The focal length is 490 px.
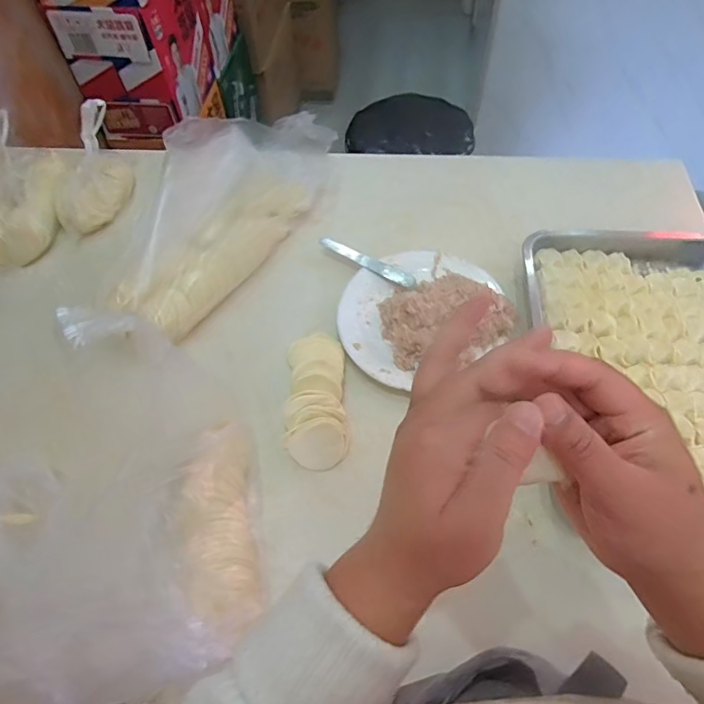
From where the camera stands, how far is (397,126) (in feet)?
3.911

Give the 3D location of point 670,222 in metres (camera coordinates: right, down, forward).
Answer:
(0.476, -0.193, 0.726)

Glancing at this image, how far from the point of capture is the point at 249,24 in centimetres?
150.5

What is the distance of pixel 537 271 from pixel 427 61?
202.1 cm

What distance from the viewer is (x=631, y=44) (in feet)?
4.733

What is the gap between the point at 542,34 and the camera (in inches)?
57.32

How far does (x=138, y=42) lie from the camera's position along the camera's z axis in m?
1.002

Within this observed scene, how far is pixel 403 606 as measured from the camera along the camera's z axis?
0.230m

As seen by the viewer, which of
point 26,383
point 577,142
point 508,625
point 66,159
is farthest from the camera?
point 577,142

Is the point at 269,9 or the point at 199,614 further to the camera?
the point at 269,9

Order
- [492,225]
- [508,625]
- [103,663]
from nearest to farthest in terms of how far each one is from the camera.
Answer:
[103,663]
[508,625]
[492,225]

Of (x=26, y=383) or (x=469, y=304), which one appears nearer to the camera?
(x=469, y=304)

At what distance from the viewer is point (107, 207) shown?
78.4 centimetres

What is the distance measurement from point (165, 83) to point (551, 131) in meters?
1.302

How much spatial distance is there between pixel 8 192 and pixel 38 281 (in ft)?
0.486

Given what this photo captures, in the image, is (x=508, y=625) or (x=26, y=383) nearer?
(x=508, y=625)

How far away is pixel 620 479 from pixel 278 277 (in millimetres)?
553

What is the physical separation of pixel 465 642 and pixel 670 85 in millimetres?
1773

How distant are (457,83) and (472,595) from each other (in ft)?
7.609

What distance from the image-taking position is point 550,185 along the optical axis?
0.759m

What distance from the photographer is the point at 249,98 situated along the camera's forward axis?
1.582 metres

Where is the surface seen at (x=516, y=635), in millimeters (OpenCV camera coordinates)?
(159, 274, 469)

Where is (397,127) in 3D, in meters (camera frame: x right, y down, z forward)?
(0.111, -0.549, 1.187)
